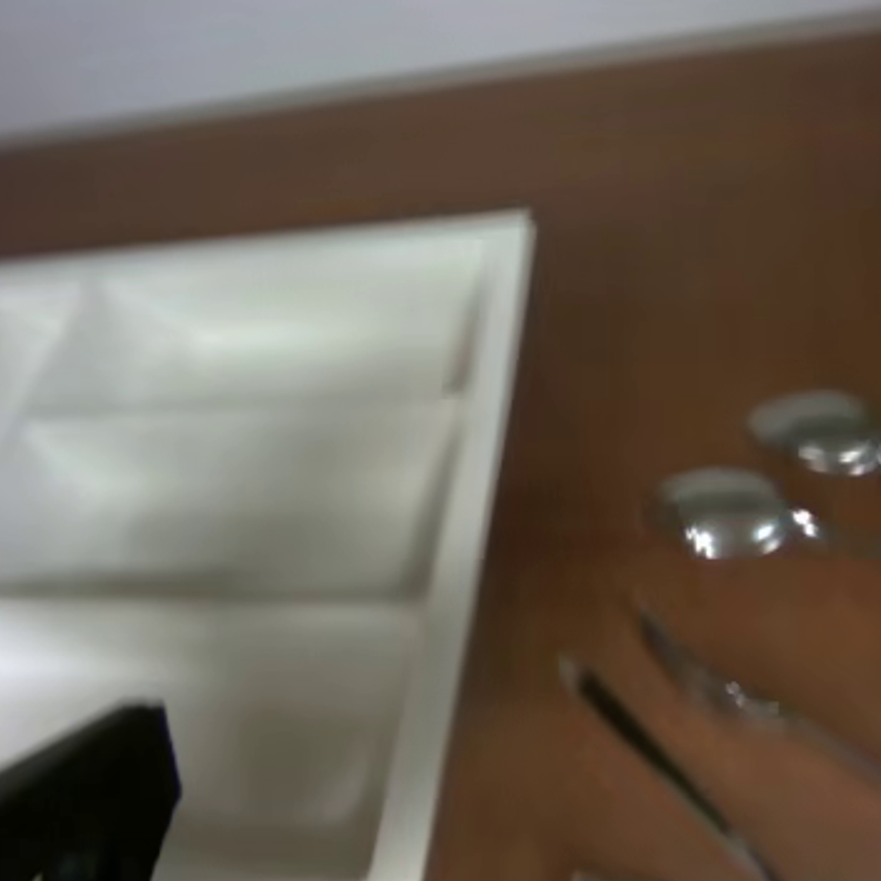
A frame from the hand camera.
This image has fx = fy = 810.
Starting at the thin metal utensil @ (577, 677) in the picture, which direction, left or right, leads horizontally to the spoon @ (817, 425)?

right

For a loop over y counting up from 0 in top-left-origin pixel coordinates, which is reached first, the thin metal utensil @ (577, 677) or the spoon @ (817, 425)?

the spoon

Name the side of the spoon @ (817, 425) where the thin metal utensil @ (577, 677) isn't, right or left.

right

